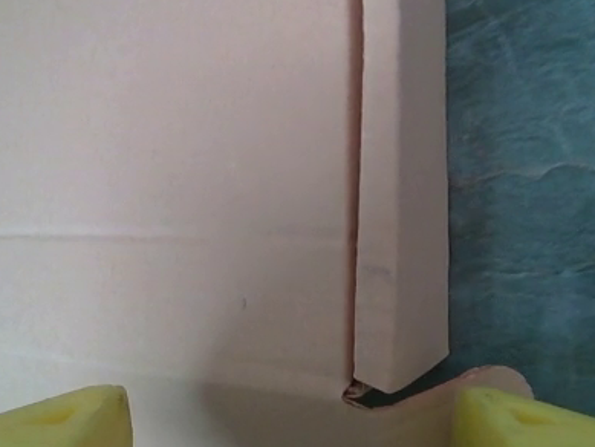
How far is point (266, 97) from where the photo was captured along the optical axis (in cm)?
10.3

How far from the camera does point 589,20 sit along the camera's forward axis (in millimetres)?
115

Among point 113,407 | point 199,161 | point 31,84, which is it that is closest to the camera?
point 113,407

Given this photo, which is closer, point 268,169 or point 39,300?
point 268,169

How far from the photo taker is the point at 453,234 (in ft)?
0.412

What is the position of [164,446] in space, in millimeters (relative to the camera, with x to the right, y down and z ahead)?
(-25, 42, 116)

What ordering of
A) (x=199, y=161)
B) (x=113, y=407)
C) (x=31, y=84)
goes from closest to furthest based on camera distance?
(x=113, y=407)
(x=199, y=161)
(x=31, y=84)

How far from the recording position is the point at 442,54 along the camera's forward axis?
0.122m

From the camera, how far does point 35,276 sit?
13.1cm

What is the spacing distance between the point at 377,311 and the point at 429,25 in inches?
2.16

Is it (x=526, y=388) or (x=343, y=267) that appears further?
(x=526, y=388)

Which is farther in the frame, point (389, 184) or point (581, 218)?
point (581, 218)

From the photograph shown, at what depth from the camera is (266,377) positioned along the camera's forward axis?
0.337 ft

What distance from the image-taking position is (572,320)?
115 mm

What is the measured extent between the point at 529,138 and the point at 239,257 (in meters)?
0.063

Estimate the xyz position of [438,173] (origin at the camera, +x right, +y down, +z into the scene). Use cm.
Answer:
(2.8, -1.0, 11.7)

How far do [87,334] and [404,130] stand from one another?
77mm

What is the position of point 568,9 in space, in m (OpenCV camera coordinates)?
(0.054, -0.042, 0.116)

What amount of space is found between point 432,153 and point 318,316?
38 mm

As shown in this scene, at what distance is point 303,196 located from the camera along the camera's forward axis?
9.9 cm

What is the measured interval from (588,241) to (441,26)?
0.167ft

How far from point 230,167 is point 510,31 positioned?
0.213ft

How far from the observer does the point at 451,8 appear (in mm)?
127
